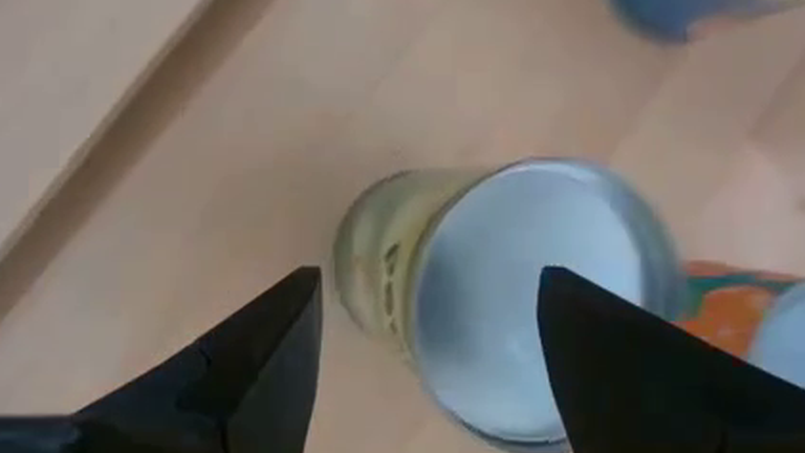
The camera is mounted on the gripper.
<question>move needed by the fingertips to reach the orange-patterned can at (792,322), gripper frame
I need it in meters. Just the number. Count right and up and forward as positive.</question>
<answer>0.13, -0.06, 0.08</answer>
